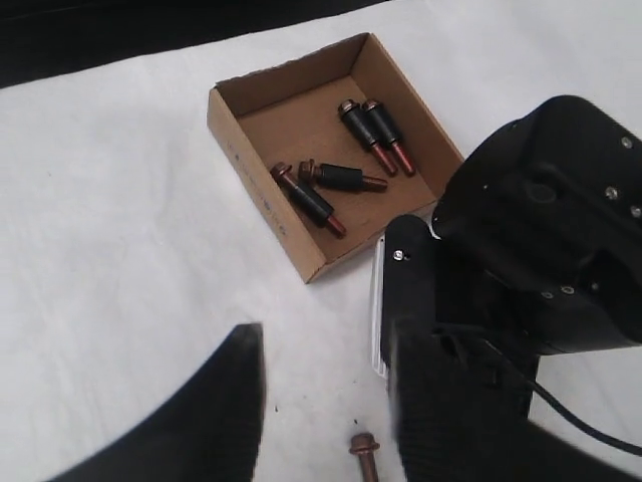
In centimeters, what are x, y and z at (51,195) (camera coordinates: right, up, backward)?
(-18.3, 1.7, -34.0)

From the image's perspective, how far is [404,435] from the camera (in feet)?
0.34

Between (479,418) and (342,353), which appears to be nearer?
(479,418)

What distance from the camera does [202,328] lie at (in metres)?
0.33

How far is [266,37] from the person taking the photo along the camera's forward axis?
1.435 ft

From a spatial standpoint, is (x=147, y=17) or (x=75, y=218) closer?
(x=75, y=218)

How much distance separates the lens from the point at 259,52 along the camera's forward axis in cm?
42.9

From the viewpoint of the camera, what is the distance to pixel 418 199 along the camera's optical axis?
0.41 meters

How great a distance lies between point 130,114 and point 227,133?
82 mm

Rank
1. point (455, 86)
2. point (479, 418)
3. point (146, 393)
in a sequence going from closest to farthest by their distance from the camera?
1. point (479, 418)
2. point (146, 393)
3. point (455, 86)

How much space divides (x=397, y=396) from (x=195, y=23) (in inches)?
15.64

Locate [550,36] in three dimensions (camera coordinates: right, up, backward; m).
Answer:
(0.245, 0.196, -0.536)

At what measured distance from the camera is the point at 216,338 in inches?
13.09

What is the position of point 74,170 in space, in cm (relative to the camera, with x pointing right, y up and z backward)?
(-17.3, 3.5, -35.0)

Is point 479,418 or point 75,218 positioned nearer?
point 479,418

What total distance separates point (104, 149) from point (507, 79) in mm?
377

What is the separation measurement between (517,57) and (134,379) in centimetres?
45.8

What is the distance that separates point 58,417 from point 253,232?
16.6cm

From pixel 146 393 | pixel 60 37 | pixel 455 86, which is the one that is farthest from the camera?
pixel 455 86

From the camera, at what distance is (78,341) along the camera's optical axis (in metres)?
0.31

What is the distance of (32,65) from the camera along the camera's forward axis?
370 mm

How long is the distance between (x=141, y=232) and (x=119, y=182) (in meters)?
0.04

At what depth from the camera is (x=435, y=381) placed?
0.285ft
